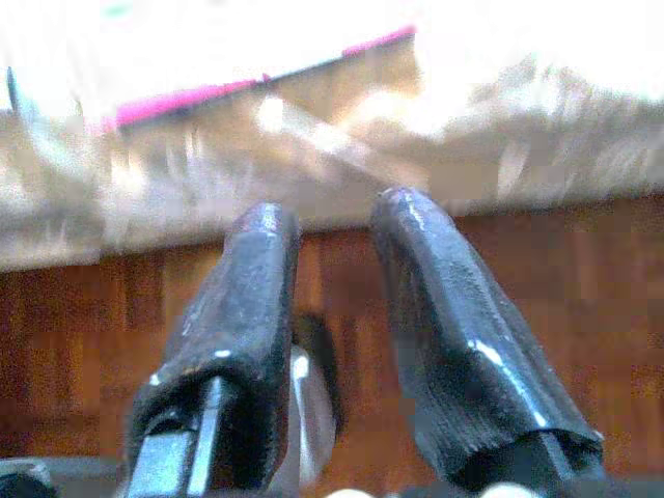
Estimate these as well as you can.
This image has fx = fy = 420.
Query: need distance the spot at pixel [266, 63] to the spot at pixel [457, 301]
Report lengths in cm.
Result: 23.7 centimetres
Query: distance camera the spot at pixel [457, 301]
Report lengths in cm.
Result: 6.1 centimetres
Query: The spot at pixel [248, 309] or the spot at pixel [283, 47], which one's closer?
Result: The spot at pixel [248, 309]
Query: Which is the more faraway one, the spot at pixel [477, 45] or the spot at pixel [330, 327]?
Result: The spot at pixel [330, 327]
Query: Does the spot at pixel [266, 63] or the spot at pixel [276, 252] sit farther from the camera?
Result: The spot at pixel [266, 63]
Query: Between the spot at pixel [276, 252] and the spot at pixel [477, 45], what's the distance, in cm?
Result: 24.8 centimetres
